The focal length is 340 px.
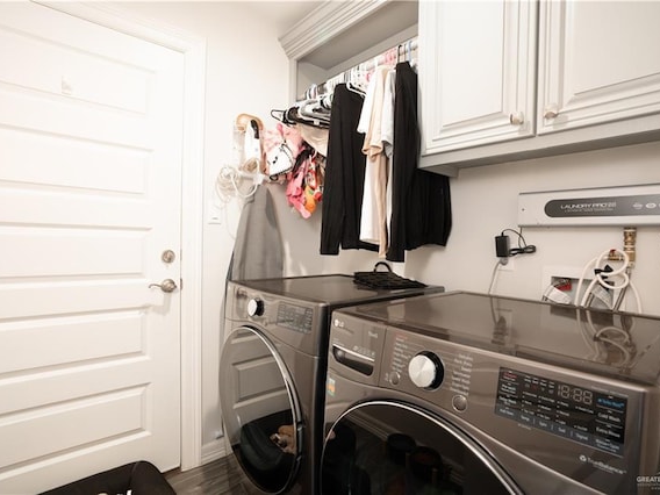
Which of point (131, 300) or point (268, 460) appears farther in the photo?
point (131, 300)

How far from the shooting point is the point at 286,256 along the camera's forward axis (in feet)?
6.81

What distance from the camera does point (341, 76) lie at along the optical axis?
1.70 meters

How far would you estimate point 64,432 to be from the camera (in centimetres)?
144

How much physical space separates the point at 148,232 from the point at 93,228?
0.21m

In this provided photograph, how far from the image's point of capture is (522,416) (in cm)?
54

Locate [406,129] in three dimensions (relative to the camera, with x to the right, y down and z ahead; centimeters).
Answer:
(28, -43, 125)

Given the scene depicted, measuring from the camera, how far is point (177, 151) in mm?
1688

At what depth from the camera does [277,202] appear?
203 centimetres

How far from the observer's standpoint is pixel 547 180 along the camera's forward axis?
4.00 feet

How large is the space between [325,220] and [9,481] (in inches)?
62.5

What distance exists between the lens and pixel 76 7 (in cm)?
143

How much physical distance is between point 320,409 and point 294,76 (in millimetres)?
1879

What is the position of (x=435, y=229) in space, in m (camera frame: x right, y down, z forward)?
(0.44, -0.08, 1.44)

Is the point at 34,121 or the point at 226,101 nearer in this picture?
the point at 34,121

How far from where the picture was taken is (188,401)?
1.74 m

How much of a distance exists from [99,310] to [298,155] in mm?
1177

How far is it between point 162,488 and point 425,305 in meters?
1.33

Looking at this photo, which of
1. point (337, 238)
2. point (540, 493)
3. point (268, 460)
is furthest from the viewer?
point (337, 238)

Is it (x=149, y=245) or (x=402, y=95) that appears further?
(x=149, y=245)

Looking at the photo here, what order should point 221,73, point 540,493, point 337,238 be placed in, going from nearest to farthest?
1. point 540,493
2. point 337,238
3. point 221,73

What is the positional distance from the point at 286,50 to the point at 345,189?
46.8 inches

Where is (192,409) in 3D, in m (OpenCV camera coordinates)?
(-0.70, 0.82, 1.74)
